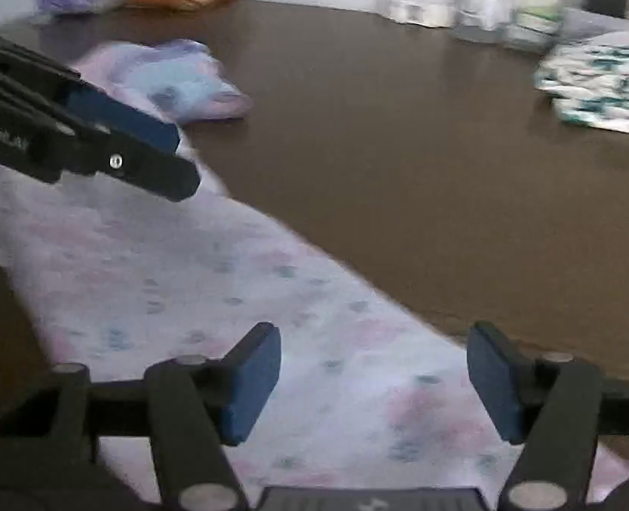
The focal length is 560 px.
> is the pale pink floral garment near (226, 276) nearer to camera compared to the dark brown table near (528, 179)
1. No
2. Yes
2
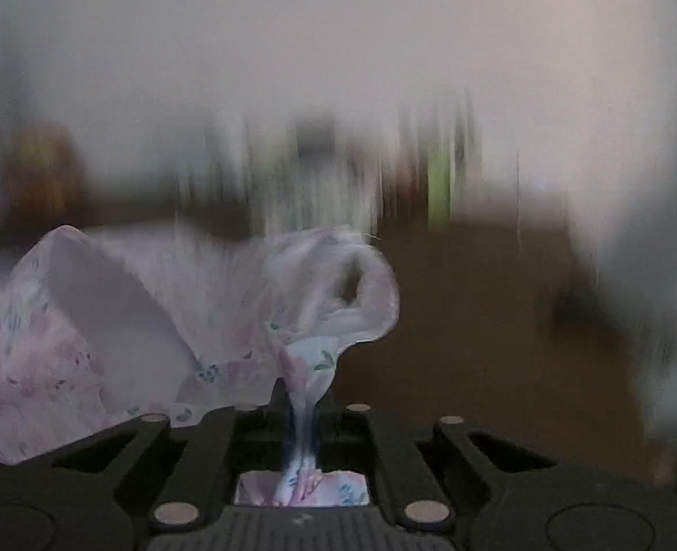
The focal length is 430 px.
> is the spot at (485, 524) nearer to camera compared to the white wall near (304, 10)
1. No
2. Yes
2
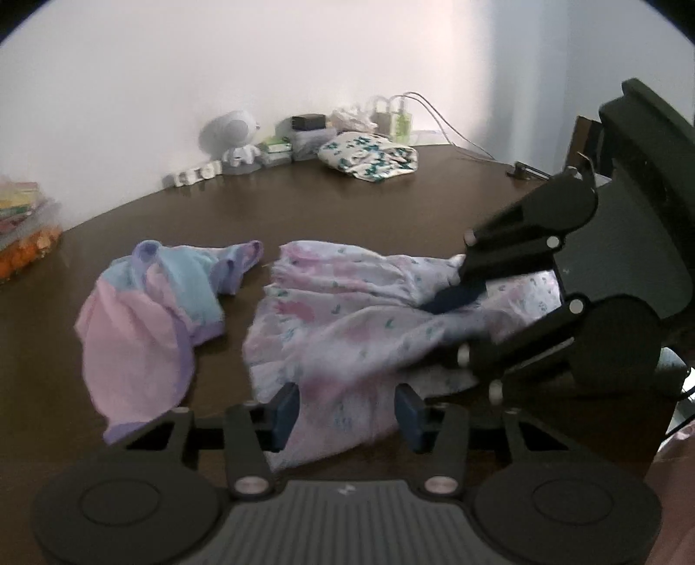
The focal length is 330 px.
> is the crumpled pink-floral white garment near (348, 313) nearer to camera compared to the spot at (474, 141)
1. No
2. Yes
2
